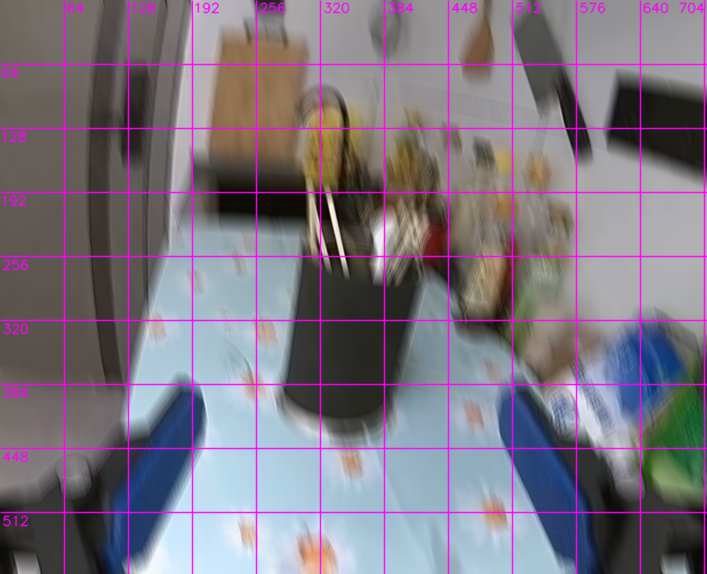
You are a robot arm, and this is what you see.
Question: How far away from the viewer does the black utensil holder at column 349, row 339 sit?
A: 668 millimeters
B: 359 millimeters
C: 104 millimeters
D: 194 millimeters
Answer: B

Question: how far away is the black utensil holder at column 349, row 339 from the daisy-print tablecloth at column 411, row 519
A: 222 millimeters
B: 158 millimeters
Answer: B

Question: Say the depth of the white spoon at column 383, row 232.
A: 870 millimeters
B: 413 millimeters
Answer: B

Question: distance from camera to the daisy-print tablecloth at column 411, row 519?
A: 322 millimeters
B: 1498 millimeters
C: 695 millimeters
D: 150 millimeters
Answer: A

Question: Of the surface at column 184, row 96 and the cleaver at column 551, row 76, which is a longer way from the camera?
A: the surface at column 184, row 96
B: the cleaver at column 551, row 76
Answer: A

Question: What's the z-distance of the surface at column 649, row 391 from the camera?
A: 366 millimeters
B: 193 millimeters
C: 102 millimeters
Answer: A

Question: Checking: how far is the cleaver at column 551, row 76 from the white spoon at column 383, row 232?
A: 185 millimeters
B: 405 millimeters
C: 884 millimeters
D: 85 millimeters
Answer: B

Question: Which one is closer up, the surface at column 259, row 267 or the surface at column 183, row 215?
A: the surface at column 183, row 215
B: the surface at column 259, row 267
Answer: B

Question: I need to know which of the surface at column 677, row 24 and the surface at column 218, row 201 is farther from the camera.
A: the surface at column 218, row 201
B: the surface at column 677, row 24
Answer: A

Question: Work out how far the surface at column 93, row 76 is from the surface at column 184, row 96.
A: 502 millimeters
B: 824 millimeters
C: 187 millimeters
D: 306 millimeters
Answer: D

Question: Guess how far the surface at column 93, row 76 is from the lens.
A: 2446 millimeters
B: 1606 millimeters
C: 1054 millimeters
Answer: C

